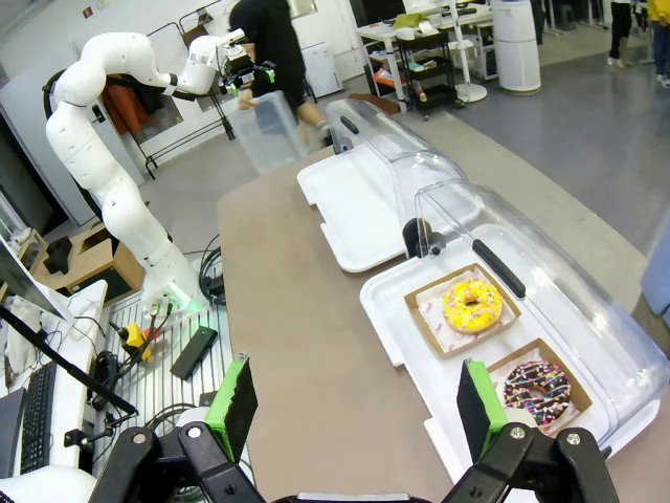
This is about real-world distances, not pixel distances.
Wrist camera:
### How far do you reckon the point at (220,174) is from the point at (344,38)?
214 cm

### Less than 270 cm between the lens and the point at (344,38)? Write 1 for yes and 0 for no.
0

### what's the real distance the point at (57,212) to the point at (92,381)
469 cm

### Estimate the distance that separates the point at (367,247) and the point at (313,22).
386 cm

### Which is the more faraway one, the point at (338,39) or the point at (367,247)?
the point at (338,39)

